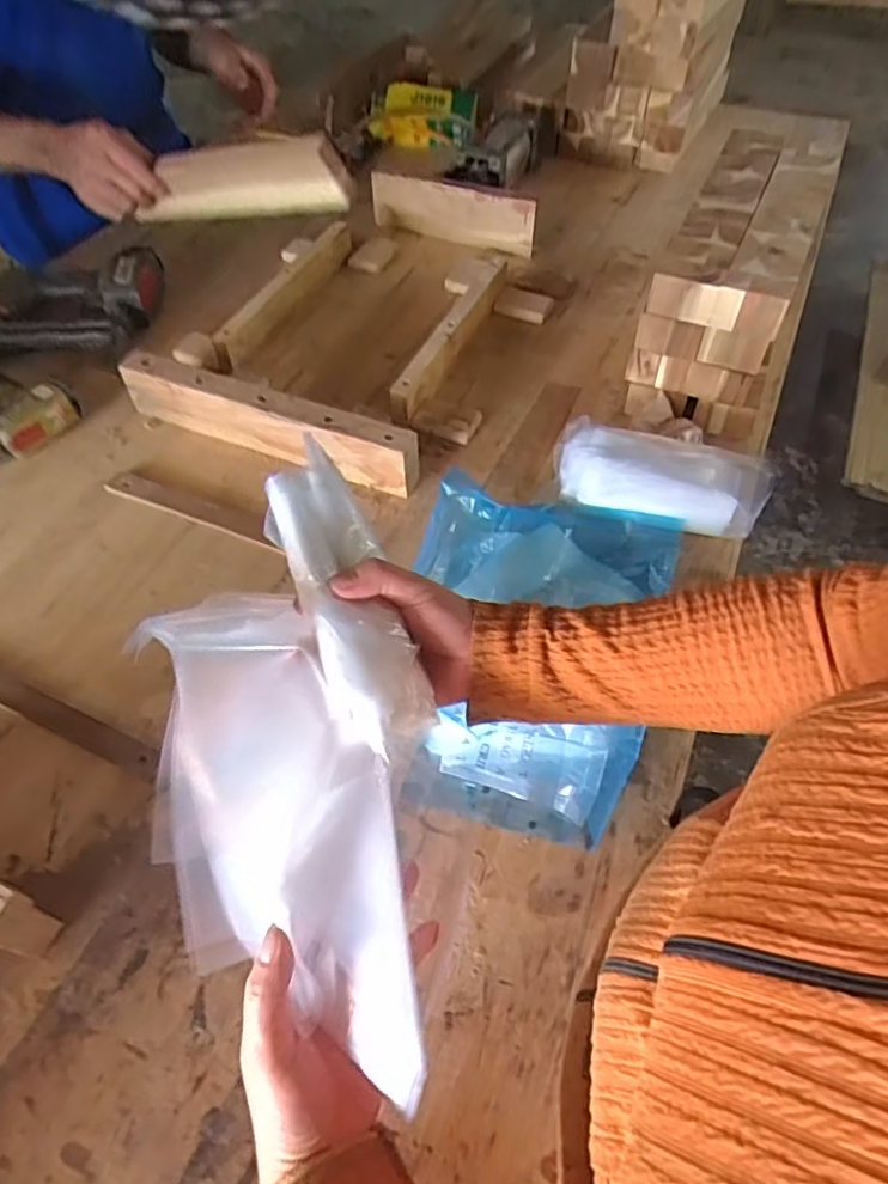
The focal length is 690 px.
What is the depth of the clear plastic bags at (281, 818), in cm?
36.3
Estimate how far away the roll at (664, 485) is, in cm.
68.5
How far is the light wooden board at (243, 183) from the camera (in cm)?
74.3
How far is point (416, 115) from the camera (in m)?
1.093
